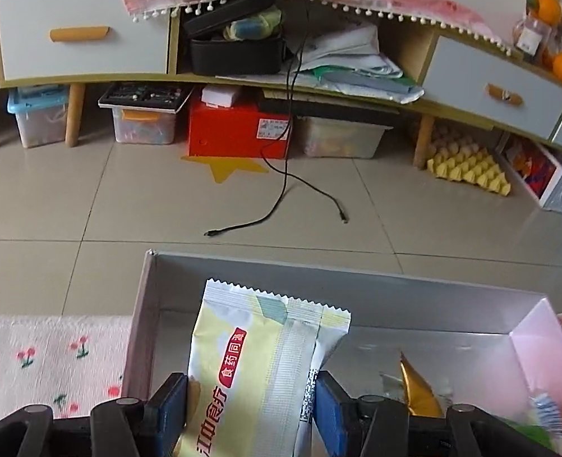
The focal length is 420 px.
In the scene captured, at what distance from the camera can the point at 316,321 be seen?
140 millimetres

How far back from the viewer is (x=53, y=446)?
7.4 cm

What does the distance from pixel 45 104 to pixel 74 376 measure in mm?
838

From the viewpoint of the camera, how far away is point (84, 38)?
689 millimetres

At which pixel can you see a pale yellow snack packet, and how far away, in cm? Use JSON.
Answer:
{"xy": [253, 387], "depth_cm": 13.0}

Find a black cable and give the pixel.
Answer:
(281,201)

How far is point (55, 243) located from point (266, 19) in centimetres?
56.6

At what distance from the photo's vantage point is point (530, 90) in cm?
89.4

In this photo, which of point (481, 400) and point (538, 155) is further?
point (538, 155)

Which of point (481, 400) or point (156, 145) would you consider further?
point (156, 145)

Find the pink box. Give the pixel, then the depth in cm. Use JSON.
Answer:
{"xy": [550, 347], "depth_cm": 22.2}

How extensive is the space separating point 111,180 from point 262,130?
1.123 ft

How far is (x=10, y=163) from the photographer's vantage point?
81.3 cm

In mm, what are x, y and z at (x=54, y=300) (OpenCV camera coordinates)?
(-359, 107, 587)

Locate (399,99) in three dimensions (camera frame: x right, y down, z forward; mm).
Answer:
(259, -285, 857)

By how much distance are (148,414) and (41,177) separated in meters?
0.865

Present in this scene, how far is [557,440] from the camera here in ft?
0.539

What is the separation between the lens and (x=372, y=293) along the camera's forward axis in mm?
224

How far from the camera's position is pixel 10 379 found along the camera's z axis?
0.167 m

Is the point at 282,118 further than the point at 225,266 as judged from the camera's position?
Yes

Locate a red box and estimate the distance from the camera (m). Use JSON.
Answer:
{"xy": [239, 128], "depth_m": 0.895}
